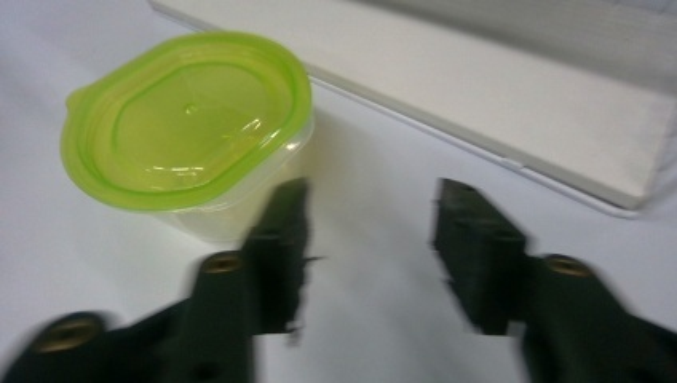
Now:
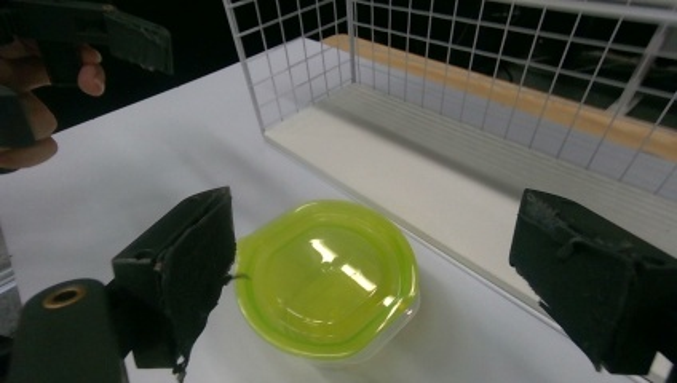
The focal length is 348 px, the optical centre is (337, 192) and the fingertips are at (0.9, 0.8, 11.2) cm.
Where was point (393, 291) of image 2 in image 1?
[278, 125]
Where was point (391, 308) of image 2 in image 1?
[269, 139]
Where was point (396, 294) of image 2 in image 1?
[281, 126]
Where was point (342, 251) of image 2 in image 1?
[215, 89]
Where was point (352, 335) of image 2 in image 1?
[214, 177]
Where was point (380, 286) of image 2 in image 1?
[262, 121]
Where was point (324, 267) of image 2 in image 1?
[190, 108]
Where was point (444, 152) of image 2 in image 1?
out of view
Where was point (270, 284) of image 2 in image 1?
[118, 139]
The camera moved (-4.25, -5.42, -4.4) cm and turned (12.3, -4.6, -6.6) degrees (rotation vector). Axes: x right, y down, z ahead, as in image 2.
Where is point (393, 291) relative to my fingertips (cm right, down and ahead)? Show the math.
In image 1: (278, 125)
Lens distortion: small
Corrected for the turn = (278, 125) rotated by (-12.3, 4.6, 6.6) degrees = (311, 196)
Disparity in y = 196 - 291 = -95 px
Pixels from centre = 196 - 192 = 4 px
Depth = (focal length * move down - pixels from centre * move ahead) / disparity = (348 * (-5.42) - 4 * (-4.4)) / (-95) = (-1886.16 - (-17.6)) / (-95) = -1868.56 / (-95) = 19.7 cm
Right of the camera = (x - centre x) * depth / focal length = (393 - 337) * 19.7 / 348 = 3.2 cm
Down from the camera = (y - centre y) * depth / focal length = (291 - 192) * 19.7 / 348 = 5.6 cm
From the fingertips = (right, down, depth) - fingertips = (3.2, 5.6, 19.7) - (0.9, 0.8, 11.2) = (2.3, 4.8, 8.5) cm
Would the fingertips close on that exact spot? no
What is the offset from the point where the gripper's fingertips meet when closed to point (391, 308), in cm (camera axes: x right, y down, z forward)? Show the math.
In image 1: (269, 139)
Lens distortion: small
Corrected for the turn = (269, 139) rotated by (-12.3, 4.6, 6.6) degrees = (300, 209)
Disparity in y = 209 - 308 = -99 px
Pixels from centre = 209 - 192 = 17 px
Depth = (focal length * move down - pixels from centre * move ahead) / disparity = (348 * (-5.42) - 17 * (-4.4)) / (-99) = (-1886.16 - (-74.8)) / (-99) = -1811.36 / (-99) = 18.3 cm
Right of the camera = (x - centre x) * depth / focal length = (391 - 337) * 18.3 / 348 = 2.8 cm
Down from the camera = (y - centre y) * depth / focal length = (308 - 192) * 18.3 / 348 = 6.1 cm
From the fingertips = (right, down, depth) - fingertips = (2.8, 6.1, 18.3) - (0.9, 0.8, 11.2) = (1.9, 5.3, 7.1) cm
Would the fingertips close on that exact spot? no
